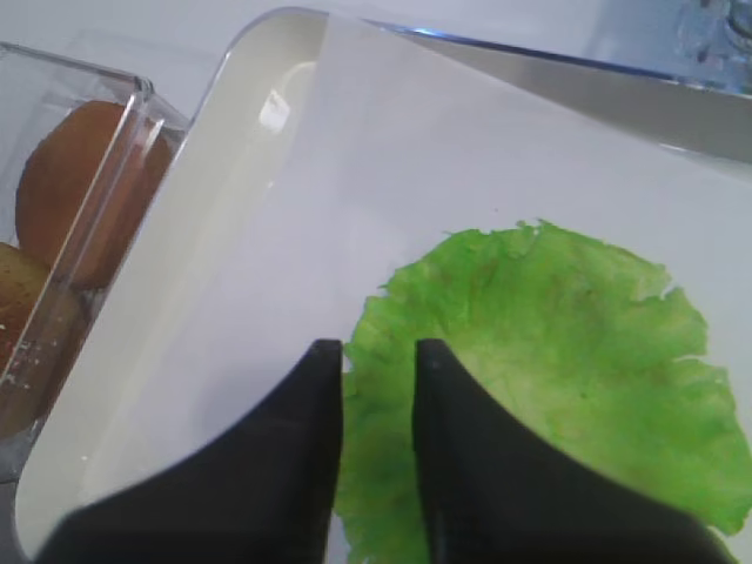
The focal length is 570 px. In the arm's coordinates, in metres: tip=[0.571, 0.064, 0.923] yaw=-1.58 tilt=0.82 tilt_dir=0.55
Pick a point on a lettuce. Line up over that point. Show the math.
Lettuce: at (576, 329)
Going straight down, the gripper lands at: (494, 401)
Gap right in the picture ≈ 0.035 m
Gap up in the picture ≈ 0.015 m
Picture right, in the arm's axes = (cos(yaw), sin(yaw)) = (cos(-1.58), sin(-1.58)) = (-0.009, -1.000)
Picture up, in the arm's axes = (-sin(yaw), cos(yaw)) = (1.000, -0.009)
Move = gap right * picture right + gap up * picture up = 0.035 * (-0.009, -1.000) + 0.015 * (1.000, -0.009) = (0.015, -0.035) m
New position = tip + move = (0.571, 0.064) + (0.015, -0.035) = (0.586, 0.029) m
Distance to move = sqrt(0.015^2 + (-0.035)^2) = 0.038 m
Lined up to begin with (within 0.02 m)? 0.038 >= 0.02, so no
